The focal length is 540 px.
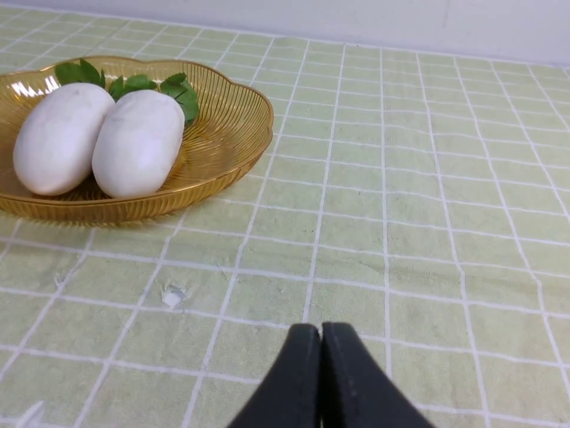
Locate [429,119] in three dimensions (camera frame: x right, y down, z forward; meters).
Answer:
(0.150, -0.098, 0.555)

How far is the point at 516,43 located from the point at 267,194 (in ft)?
1.582

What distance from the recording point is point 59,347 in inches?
11.30

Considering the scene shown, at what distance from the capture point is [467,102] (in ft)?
1.951

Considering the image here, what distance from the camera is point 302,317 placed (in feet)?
1.028

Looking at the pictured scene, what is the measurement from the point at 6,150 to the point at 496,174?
0.406 metres

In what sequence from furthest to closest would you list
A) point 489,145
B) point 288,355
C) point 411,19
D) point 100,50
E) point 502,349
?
point 411,19, point 100,50, point 489,145, point 502,349, point 288,355

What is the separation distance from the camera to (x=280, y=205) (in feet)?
1.334

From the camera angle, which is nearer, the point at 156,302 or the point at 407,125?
the point at 156,302

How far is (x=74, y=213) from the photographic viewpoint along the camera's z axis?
1.141ft

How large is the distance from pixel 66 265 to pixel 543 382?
0.285 m

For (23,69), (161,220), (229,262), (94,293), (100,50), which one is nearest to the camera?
(94,293)

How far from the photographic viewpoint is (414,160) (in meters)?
0.479

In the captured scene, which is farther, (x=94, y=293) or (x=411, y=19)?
(x=411, y=19)

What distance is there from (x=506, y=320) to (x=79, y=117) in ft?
1.061

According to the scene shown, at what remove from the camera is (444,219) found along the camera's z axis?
40.5cm

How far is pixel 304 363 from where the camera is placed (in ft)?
0.310

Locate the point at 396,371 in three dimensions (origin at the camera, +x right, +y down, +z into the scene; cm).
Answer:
(5.9, 8.4, 28.4)

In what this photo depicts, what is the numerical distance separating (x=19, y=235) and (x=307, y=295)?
193 mm

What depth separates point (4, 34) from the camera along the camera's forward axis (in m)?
0.679

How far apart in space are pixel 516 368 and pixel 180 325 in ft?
0.612

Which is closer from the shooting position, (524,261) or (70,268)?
(70,268)

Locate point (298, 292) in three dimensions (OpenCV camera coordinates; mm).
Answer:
(8, 48, 329)
